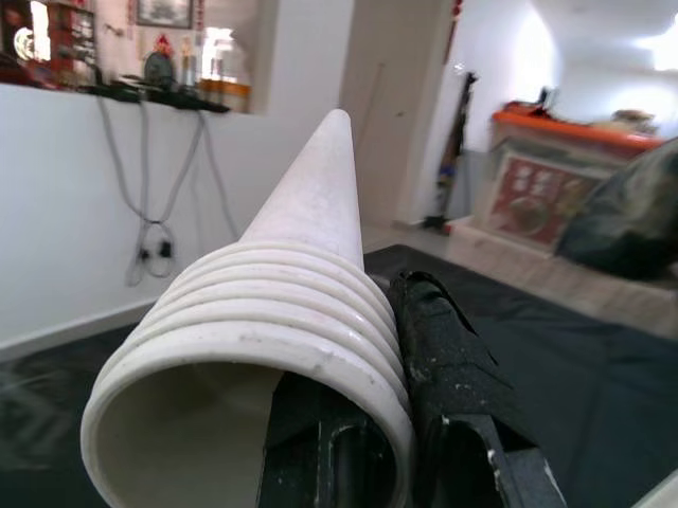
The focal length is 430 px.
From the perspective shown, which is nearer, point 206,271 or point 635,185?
point 206,271

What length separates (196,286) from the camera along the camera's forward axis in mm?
70

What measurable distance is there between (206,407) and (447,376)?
0.169 feet

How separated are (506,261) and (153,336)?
1030mm

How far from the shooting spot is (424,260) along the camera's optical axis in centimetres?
78.7

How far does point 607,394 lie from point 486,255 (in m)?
0.587

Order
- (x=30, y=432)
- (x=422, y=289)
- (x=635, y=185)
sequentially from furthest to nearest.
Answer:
(x=635, y=185) > (x=30, y=432) > (x=422, y=289)

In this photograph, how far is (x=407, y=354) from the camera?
2.73 inches

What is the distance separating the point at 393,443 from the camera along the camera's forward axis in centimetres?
6.0

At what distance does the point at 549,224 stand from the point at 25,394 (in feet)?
3.244

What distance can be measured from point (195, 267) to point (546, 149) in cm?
105.8

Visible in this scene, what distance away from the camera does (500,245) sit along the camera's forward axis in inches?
39.96

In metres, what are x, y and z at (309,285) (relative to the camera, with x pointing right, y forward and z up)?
(-0.005, 0.069, -0.006)

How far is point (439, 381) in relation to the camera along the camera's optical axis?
0.203 ft

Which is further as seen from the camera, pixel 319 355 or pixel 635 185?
pixel 635 185

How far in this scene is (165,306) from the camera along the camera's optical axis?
68 millimetres

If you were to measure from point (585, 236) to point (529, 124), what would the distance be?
0.287 meters

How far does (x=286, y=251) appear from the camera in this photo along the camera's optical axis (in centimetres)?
7.6

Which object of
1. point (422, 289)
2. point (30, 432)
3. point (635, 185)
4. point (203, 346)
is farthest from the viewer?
point (635, 185)

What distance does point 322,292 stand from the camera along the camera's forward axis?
0.069 m

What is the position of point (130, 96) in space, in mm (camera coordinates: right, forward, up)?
(-591, 1212, 423)

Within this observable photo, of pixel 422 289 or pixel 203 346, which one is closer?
pixel 203 346

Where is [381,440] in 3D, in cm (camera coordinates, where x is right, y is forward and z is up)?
(0.6, 6.1, -2.8)
